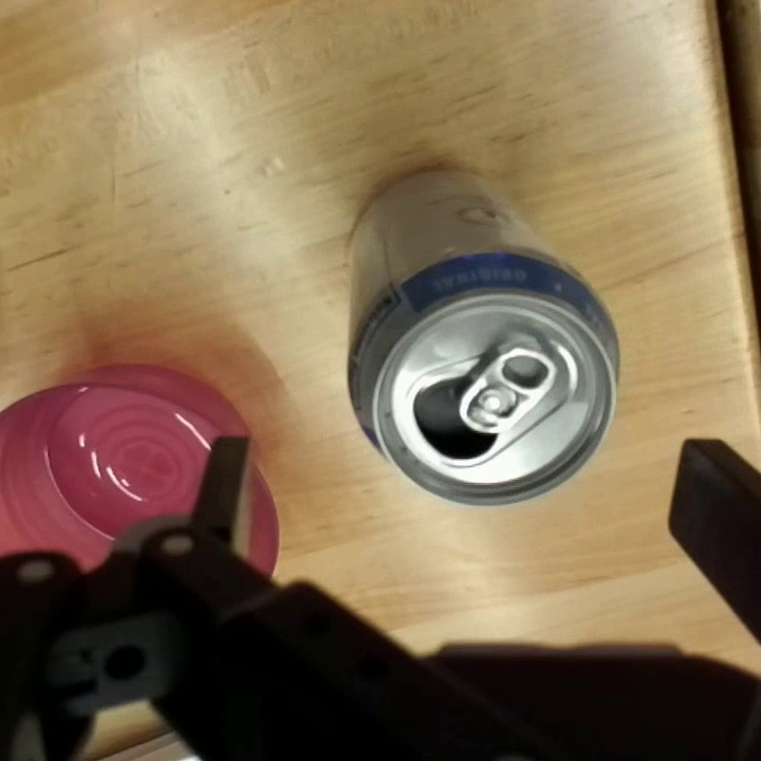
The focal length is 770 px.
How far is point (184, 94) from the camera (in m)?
0.263
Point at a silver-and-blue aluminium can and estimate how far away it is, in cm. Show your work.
Location: (483, 336)
Edges: (372, 441), (554, 257)
Apparent span = √((554 − 372)² + (441 − 257)²) = 259 px
Actual span ≈ 6.0 cm
Depth = focal length × actual span / apparent span = 770 × 6.0 / 259 = 17.8 cm
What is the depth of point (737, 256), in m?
0.280
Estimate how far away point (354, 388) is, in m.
0.188
